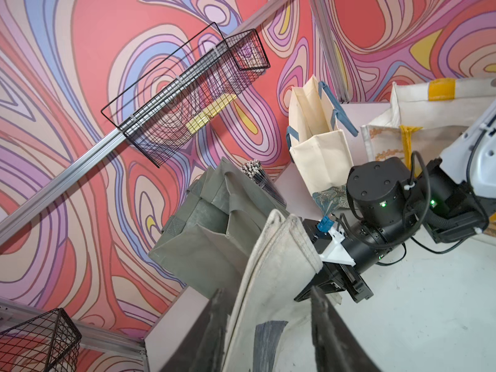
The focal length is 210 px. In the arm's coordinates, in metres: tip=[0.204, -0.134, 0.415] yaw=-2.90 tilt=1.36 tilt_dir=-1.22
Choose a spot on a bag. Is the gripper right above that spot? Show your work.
Bag: pixel (316, 140)
Going straight down, the gripper lands: below the image
Error right in the image ≈ 0.037 m
Error up in the image ≈ 0.362 m
Image right, in the arm's axes = (cos(yaw), sin(yaw)) = (cos(-2.90), sin(-2.90)) = (-0.971, -0.239)
Image up, in the arm's axes = (-sin(yaw), cos(yaw)) = (0.239, -0.971)
Move = error right · image right + error up · image up = 0.037 · (-0.971, -0.239) + 0.362 · (0.239, -0.971) = (0.051, -0.360) m
Target = tip + move = (0.204, -0.134) + (0.051, -0.360) = (0.255, -0.494) m
Distance to move = √(0.051² + (-0.360)²) = 0.364 m
Lined up (within 0.02 m)? 0.364 ≥ 0.02, so no
